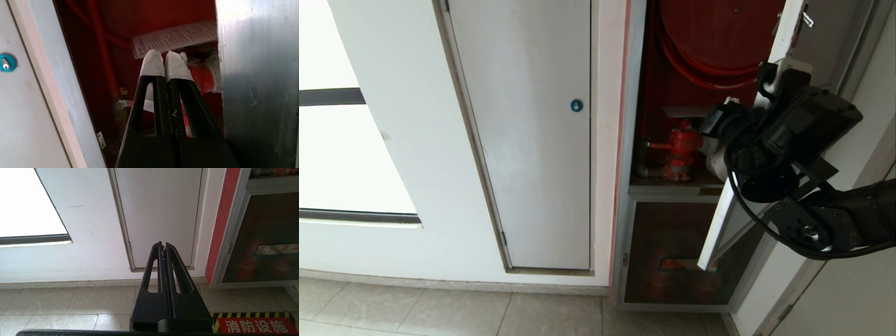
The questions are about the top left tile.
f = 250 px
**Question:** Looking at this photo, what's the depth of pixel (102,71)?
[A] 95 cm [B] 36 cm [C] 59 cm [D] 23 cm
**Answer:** [C]

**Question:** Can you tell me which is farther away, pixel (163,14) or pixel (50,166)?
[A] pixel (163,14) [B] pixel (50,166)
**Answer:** [B]

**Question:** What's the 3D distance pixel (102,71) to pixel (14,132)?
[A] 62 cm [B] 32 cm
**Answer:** [B]

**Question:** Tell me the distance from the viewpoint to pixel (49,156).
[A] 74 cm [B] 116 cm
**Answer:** [A]

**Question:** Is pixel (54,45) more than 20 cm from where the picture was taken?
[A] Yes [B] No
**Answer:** [A]

